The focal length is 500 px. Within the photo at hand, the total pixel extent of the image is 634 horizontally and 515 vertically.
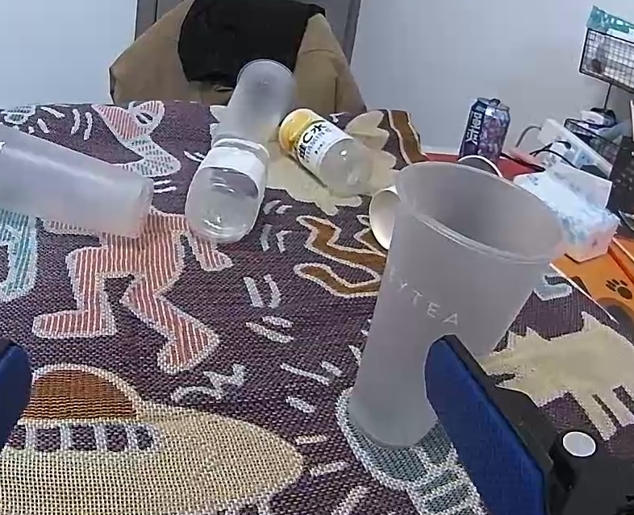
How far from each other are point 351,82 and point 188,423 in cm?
94.2

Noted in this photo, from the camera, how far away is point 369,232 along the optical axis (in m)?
0.508

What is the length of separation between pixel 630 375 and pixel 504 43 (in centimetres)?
114.6

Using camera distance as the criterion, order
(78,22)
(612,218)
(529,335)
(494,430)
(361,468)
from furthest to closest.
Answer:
(78,22) → (612,218) → (529,335) → (361,468) → (494,430)

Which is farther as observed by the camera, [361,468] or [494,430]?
[361,468]

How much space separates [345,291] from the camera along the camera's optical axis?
0.411 m

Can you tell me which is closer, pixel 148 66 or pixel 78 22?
pixel 148 66

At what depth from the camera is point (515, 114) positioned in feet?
4.138

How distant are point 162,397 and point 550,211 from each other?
23.7 centimetres

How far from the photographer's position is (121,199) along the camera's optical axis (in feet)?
1.242

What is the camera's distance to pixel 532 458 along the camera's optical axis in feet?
0.249

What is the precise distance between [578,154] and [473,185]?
75.6 centimetres

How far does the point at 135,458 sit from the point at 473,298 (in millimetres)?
185

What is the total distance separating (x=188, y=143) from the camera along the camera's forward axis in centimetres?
60.4

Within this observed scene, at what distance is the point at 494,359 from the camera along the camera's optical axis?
37.1 cm

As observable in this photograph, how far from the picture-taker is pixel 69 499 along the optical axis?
0.202m

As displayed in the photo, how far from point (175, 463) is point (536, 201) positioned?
23.2 centimetres

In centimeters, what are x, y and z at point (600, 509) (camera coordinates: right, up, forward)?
(4.6, -3.9, 6.0)

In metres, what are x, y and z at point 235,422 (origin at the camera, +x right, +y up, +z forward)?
(-0.044, -0.097, 0.274)

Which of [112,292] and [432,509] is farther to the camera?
[112,292]

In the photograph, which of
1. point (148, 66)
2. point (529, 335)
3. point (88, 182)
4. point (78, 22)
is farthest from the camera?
point (78, 22)

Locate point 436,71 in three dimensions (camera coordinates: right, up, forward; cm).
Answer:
(41.7, 60.2, 153.7)

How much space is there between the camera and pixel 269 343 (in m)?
0.340
